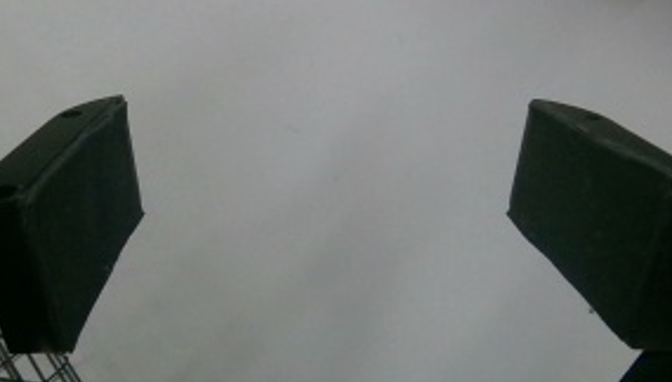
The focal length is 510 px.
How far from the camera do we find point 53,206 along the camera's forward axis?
73mm

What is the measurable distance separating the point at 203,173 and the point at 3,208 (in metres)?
0.118

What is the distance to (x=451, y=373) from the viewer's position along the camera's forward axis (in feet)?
0.542

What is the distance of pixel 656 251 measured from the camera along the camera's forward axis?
0.078 m

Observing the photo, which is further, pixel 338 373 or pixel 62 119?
pixel 338 373

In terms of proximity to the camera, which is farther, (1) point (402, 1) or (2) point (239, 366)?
(1) point (402, 1)

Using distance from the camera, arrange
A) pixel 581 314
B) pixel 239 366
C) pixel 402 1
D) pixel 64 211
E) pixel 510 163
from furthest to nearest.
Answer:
pixel 402 1, pixel 510 163, pixel 581 314, pixel 239 366, pixel 64 211

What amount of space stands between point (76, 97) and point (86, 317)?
5.26 inches

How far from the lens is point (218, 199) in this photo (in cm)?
17.9

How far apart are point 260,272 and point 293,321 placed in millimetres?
20

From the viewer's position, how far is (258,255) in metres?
0.173

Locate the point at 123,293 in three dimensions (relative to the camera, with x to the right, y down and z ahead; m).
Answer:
(-0.069, 0.033, 0.162)

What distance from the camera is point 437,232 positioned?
0.606ft

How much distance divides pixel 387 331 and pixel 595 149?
3.90 inches

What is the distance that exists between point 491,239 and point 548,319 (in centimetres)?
3.1

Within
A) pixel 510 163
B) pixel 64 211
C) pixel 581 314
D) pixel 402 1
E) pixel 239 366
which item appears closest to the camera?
pixel 64 211

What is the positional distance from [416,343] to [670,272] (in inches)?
3.93

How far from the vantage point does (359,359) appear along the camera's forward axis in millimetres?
163

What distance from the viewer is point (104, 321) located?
0.158 m

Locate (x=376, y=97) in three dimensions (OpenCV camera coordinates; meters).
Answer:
(0.016, -0.037, 0.206)

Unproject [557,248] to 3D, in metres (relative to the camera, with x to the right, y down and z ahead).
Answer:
(0.041, 0.011, 0.099)

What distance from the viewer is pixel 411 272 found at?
17.8 centimetres

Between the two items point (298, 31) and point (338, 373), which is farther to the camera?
point (298, 31)
